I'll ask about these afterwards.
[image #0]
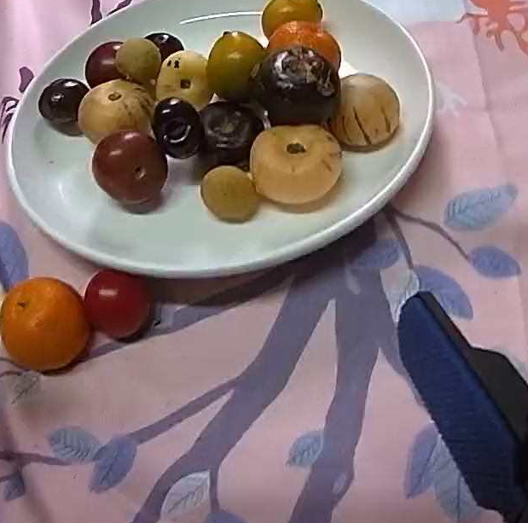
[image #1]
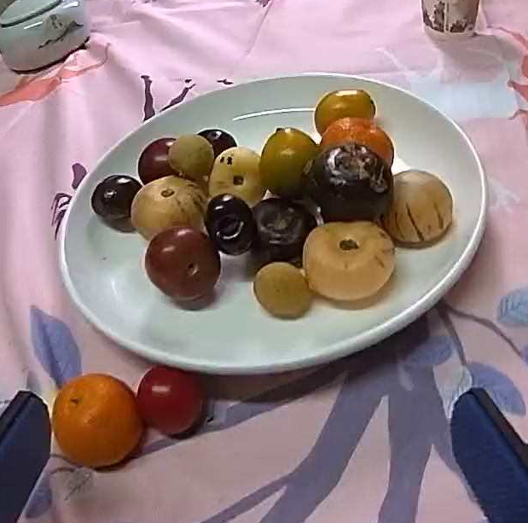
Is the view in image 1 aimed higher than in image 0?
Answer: yes
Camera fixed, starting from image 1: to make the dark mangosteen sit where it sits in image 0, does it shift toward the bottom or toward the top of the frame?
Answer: toward the top
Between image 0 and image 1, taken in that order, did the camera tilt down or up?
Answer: up
